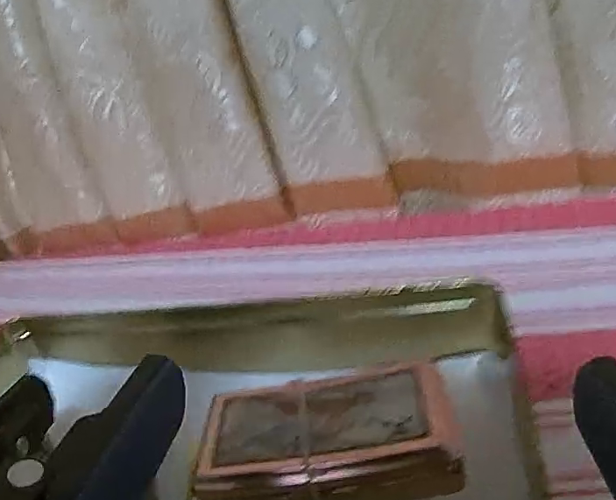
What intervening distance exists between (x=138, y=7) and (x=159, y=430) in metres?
0.458

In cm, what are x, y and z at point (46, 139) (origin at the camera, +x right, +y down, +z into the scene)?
(-29.4, -11.6, 54.2)

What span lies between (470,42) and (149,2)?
0.291m

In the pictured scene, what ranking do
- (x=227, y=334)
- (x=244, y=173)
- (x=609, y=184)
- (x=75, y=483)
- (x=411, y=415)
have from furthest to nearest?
(x=244, y=173)
(x=609, y=184)
(x=227, y=334)
(x=411, y=415)
(x=75, y=483)

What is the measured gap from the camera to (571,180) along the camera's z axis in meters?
0.407

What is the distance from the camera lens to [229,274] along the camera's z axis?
1.447ft

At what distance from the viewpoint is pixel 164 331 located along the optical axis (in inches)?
11.49

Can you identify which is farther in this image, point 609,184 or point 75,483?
point 609,184

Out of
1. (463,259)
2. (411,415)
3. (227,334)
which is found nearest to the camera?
(411,415)

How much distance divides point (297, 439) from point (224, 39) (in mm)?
383

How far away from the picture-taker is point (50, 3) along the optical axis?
0.463 m

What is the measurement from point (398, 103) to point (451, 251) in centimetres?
13.9

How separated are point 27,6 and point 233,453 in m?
0.523

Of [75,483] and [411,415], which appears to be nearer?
[75,483]

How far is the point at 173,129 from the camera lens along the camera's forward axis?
1.637ft

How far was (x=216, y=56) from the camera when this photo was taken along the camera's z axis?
0.451 metres

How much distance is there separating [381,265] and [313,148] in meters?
0.130

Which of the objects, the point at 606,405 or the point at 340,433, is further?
the point at 340,433

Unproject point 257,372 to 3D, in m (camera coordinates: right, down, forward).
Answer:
(-0.028, 0.065, 0.279)

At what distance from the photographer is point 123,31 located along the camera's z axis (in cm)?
46.8

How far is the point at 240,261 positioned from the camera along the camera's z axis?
1.508 feet

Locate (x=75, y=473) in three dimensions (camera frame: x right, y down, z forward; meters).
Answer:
(-0.037, 0.035, 0.074)

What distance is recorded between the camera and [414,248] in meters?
0.406
